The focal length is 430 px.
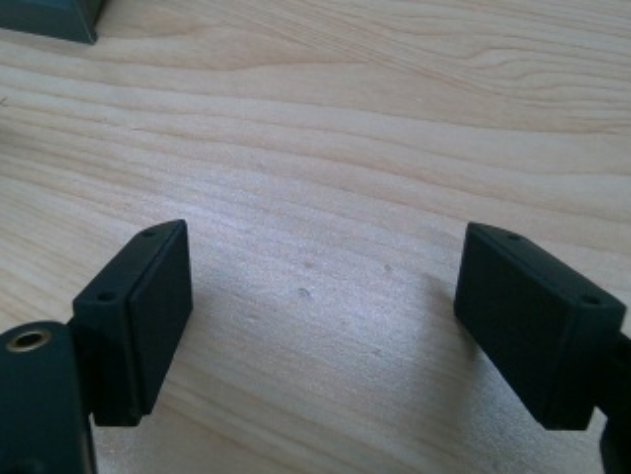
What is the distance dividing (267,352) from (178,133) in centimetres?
7.3

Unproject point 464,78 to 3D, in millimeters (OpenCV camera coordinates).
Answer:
(50, -54, 148)

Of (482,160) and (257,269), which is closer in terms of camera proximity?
(257,269)

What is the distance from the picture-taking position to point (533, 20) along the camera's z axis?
164 mm

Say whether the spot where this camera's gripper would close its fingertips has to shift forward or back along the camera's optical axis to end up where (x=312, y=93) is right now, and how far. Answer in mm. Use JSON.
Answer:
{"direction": "forward", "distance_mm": 28}

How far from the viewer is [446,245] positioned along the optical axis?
0.117 m

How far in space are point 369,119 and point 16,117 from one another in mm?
112

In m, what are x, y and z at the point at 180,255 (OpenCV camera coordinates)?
(-0.027, 0.004, 0.084)

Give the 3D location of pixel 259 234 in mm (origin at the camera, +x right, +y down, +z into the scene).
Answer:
(-15, -1, 115)

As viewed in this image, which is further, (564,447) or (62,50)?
(62,50)

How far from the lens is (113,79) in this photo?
0.139 metres

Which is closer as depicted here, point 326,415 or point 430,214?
point 326,415

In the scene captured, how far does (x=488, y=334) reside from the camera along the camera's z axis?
0.084m

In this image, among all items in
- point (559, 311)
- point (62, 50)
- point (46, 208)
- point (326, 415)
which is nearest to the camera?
point (559, 311)

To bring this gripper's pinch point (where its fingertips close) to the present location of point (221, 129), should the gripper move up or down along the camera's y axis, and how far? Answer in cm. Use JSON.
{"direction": "up", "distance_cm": 4.0}

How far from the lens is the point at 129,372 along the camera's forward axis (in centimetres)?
6.3

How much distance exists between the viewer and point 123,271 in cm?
6.9

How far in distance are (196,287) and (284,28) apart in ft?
0.336

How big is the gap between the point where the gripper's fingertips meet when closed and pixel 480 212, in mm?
47

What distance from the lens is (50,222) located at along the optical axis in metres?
0.113

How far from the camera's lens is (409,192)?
0.125 metres

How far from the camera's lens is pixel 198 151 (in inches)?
5.00

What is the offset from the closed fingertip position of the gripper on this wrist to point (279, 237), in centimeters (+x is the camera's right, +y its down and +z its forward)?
(-1.2, -0.6, 0.2)

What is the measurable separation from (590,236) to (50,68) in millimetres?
177

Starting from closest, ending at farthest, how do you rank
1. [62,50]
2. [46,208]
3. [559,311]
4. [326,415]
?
[559,311] → [326,415] → [46,208] → [62,50]

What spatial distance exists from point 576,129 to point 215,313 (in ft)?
0.408

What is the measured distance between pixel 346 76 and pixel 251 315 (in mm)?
88
